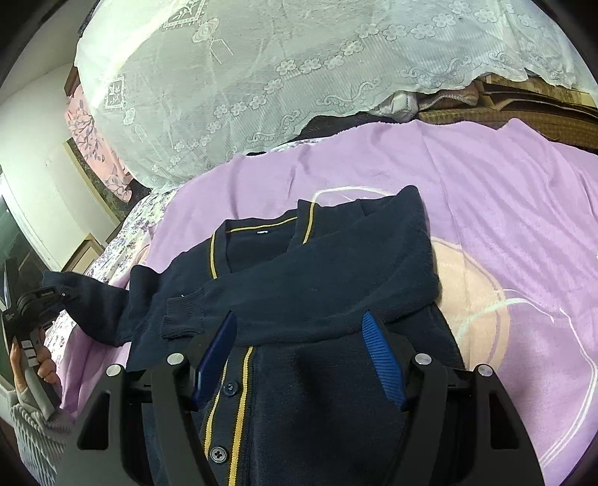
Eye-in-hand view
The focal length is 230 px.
**Question:** Distance from the navy cardigan seen at (318, 277) to the purple blanket seen at (486, 180)?
[A] 22.3 cm
[B] 39.3 cm
**Answer:** [A]

**Question:** Distance from the spot at (199, 368) to the spot at (392, 146)?
[A] 17.4 cm
[B] 34.7 cm
**Answer:** [B]

**Question:** Distance from the spot at (212, 270) to the spot at (407, 163)?
[A] 29.3 cm
[B] 57.6 cm
**Answer:** [A]

**Question:** Distance from the spot at (423, 132) to the spot at (345, 125)?
[A] 41.2 cm
[B] 27.1 cm
**Answer:** [B]

**Question:** distance from camera to the spot at (407, 163)?
[A] 124.9 cm
[B] 26.6 cm
[C] 57.6 cm
**Answer:** [B]

